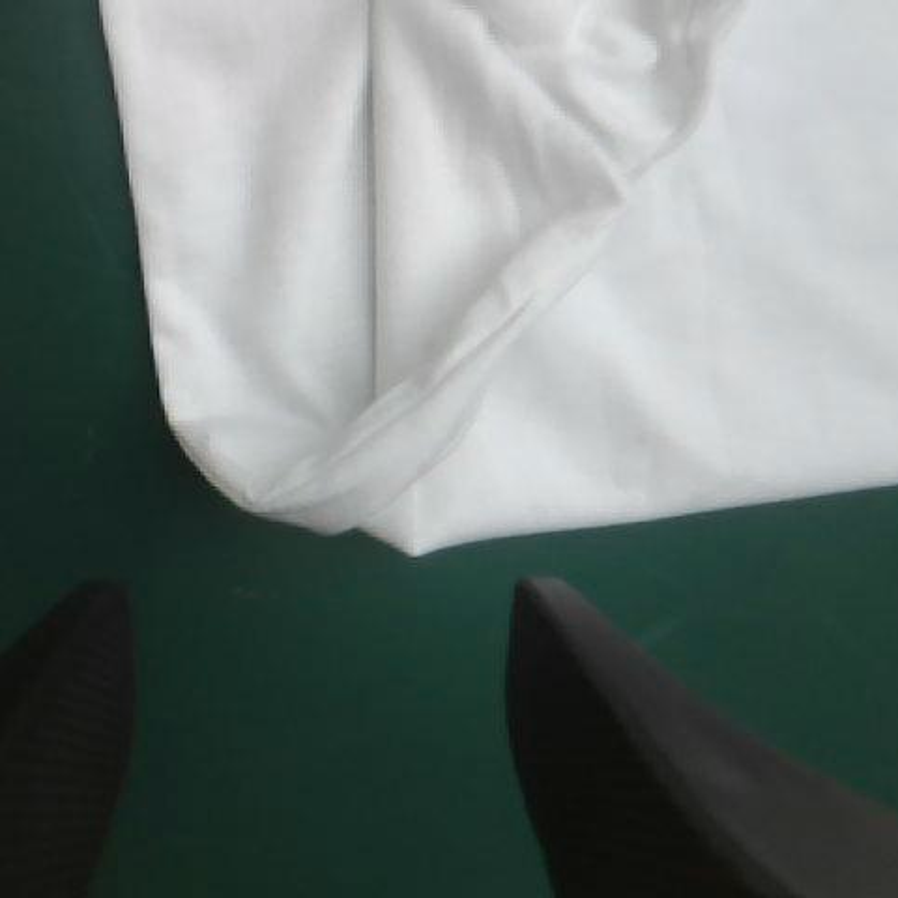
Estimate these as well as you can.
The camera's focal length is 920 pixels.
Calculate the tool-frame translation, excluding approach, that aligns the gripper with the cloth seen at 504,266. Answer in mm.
You'd move 40 mm to the right and 28 mm up.

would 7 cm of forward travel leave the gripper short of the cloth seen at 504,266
Yes

